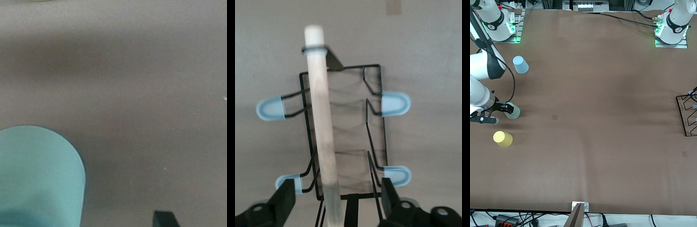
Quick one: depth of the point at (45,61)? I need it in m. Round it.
0.23 meters.
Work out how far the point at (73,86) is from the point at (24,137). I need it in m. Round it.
0.04 meters.
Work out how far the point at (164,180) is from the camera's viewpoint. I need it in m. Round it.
0.26 meters.
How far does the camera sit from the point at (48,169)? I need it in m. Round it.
0.20 meters.
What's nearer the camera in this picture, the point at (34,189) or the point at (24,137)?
The point at (34,189).
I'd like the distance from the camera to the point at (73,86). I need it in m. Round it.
0.24 meters.
